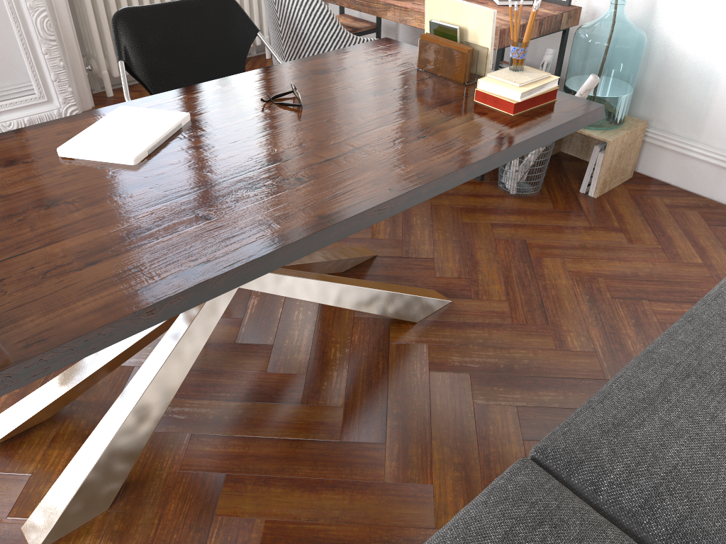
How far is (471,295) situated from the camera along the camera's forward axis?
7.92ft

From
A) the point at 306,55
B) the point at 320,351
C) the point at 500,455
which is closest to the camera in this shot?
the point at 500,455

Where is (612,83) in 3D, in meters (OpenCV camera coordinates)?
(1.12, -0.91, 2.82)

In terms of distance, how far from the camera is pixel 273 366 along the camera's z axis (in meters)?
2.09

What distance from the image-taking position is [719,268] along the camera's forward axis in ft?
8.43

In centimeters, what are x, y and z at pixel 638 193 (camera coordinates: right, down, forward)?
(135, -46, 309)

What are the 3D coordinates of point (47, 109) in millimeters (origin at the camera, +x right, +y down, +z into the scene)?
(-1805, -1008, 3592)

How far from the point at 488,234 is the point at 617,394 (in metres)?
1.36

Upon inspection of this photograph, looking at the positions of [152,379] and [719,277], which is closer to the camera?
[152,379]

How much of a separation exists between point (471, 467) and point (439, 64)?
1.33 metres

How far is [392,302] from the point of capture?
7.29ft

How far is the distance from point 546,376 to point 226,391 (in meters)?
1.04

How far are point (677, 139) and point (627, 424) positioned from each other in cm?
217

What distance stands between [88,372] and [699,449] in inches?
63.0

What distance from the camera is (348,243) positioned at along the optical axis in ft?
8.87

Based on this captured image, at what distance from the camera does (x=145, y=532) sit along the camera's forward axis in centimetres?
161

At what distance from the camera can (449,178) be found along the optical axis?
1586mm

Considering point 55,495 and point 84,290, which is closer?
point 84,290

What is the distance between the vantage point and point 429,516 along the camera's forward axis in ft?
5.40

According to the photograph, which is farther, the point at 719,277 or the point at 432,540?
the point at 719,277

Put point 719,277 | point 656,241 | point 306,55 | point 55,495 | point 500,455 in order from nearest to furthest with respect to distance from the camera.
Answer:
1. point 55,495
2. point 500,455
3. point 719,277
4. point 656,241
5. point 306,55

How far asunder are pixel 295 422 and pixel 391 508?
0.41 m

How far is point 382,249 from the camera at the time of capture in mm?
2666
